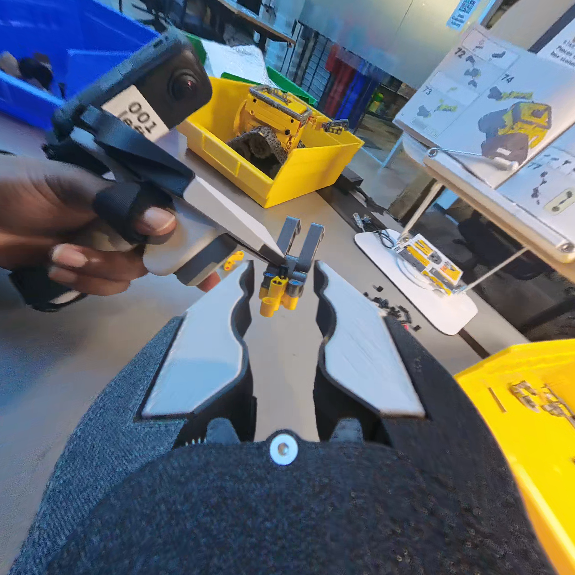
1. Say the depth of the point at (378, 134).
About 15.9 ft.
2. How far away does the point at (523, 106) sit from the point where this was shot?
About 1.0 ft.
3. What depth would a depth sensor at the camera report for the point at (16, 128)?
About 1.0 ft.
